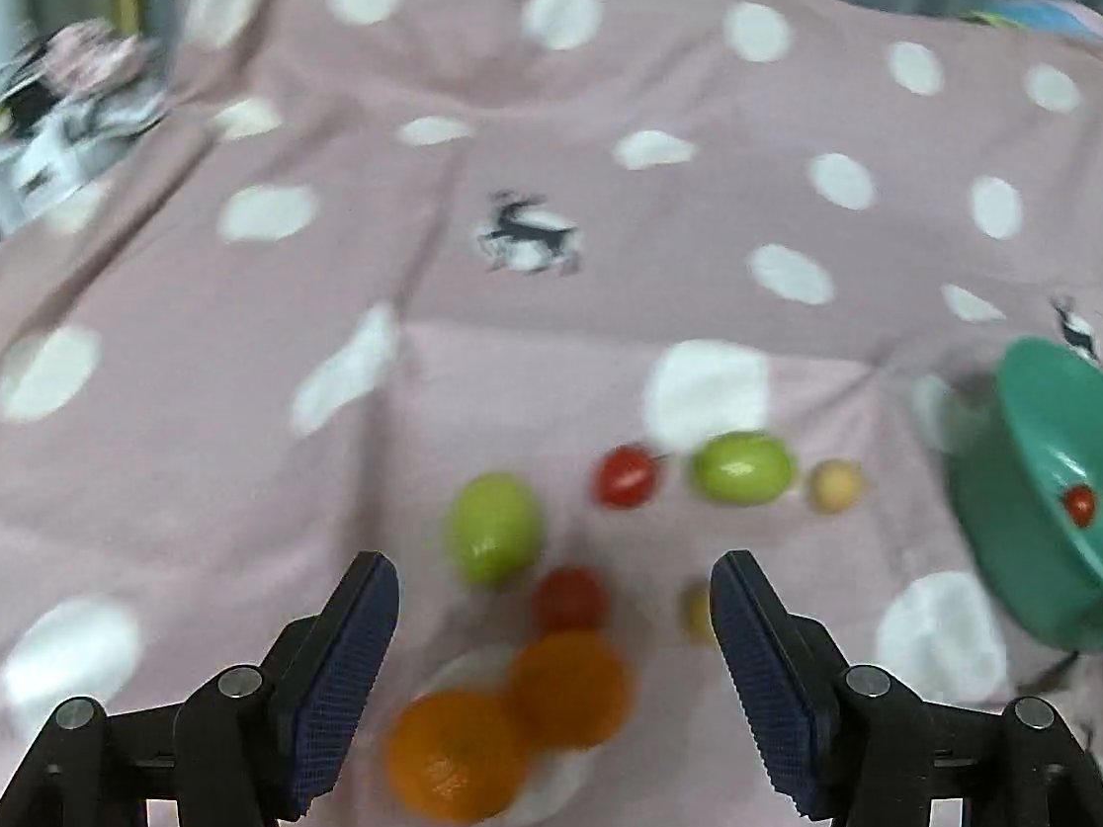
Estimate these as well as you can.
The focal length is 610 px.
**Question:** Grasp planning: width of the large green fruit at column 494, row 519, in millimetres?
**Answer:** ~37 millimetres

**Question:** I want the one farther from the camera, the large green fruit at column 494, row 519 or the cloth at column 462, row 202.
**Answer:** the cloth

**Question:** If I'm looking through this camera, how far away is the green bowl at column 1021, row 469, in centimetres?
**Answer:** ~23 centimetres

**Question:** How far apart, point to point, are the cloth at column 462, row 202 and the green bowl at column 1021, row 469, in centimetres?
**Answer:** ~40 centimetres

